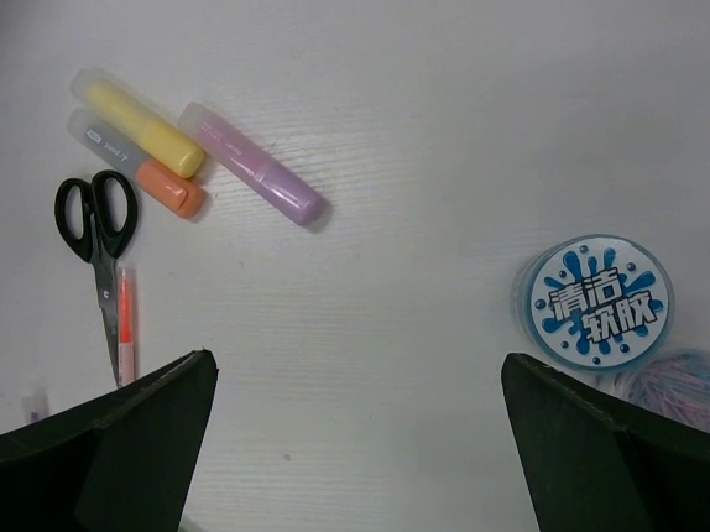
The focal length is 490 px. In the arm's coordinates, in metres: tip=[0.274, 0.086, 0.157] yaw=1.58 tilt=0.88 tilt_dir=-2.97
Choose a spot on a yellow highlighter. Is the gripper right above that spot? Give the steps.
Yellow highlighter: pixel (108, 99)
Spot straight below the gripper: (411, 330)
Gap right in the picture ≈ -0.207 m
Gap up in the picture ≈ 0.160 m
Picture right, in the arm's axes = (cos(yaw), sin(yaw)) = (cos(1.58), sin(1.58)) = (-0.009, 1.000)
Picture up, in the arm's axes = (-sin(yaw), cos(yaw)) = (-1.000, -0.009)
Move = gap right × picture right + gap up × picture up = -0.207 × (-0.009, 1.000) + 0.160 × (-1.000, -0.009) = (-0.158, -0.208) m
New position = tip + move = (0.274, 0.086) + (-0.158, -0.208) = (0.116, -0.122) m
Length of the move = √((-0.158)² + (-0.208)²) = 0.261 m
Lined up (within 0.02 m)? 0.261 ≥ 0.02, so no
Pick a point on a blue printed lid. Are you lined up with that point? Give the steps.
Blue printed lid: pixel (598, 291)
Spot straight below the gripper: (411, 330)
Gap right in the picture ≈ 0.092 m
Gap up in the picture ≈ 0.022 m
Picture right, in the arm's axes = (cos(yaw), sin(yaw)) = (cos(1.58), sin(1.58)) = (-0.009, 1.000)
Picture up, in the arm's axes = (-sin(yaw), cos(yaw)) = (-1.000, -0.009)
Move = gap right × picture right + gap up × picture up = 0.092 × (-0.009, 1.000) + 0.022 × (-1.000, -0.009) = (-0.023, 0.092) m
New position = tip + move = (0.274, 0.086) + (-0.023, 0.092) = (0.251, 0.178) m
Length of the move = √((-0.023)² + 0.092²) = 0.095 m
Lined up (within 0.02 m)? 0.095 ≥ 0.02, so no
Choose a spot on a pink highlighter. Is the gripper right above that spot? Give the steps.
Pink highlighter: pixel (249, 161)
Spot straight below the gripper: (411, 330)
Gap right in the picture ≈ -0.100 m
Gap up in the picture ≈ 0.109 m
Picture right, in the arm's axes = (cos(yaw), sin(yaw)) = (cos(1.58), sin(1.58)) = (-0.009, 1.000)
Picture up, in the arm's axes = (-sin(yaw), cos(yaw)) = (-1.000, -0.009)
Move = gap right × picture right + gap up × picture up = -0.100 × (-0.009, 1.000) + 0.109 × (-1.000, -0.009) = (-0.108, -0.101) m
New position = tip + move = (0.274, 0.086) + (-0.108, -0.101) = (0.166, -0.015) m
Length of the move = √((-0.108)² + (-0.101)²) = 0.148 m
Lined up (within 0.02 m)? 0.148 ≥ 0.02, so no
